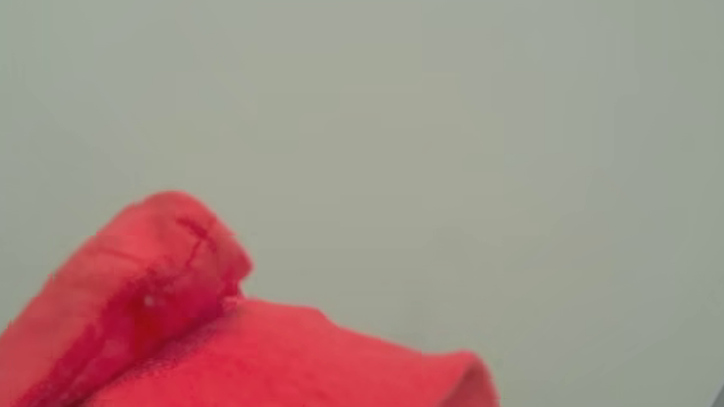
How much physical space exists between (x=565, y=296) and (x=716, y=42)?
8.79 inches

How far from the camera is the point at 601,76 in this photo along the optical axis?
537 millimetres

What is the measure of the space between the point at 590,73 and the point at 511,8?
0.261 feet

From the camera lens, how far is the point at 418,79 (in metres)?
0.546

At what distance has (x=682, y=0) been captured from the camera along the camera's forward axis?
52.0 cm

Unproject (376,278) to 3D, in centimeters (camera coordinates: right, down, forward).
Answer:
(1.2, 7.0, 58.9)

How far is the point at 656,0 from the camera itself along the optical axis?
521mm

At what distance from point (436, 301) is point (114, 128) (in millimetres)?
341

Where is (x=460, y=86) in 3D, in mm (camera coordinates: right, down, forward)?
(77, -93, 545)

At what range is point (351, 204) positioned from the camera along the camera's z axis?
57.5 centimetres

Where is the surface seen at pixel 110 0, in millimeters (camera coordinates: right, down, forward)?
(-219, -178, 544)

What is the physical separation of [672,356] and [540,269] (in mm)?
139

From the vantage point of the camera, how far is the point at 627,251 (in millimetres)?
568

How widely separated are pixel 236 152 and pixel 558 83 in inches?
10.68

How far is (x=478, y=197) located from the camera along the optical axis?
1.859ft

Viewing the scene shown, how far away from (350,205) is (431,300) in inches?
4.53

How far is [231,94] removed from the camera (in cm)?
55.8

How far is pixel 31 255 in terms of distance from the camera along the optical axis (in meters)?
0.614
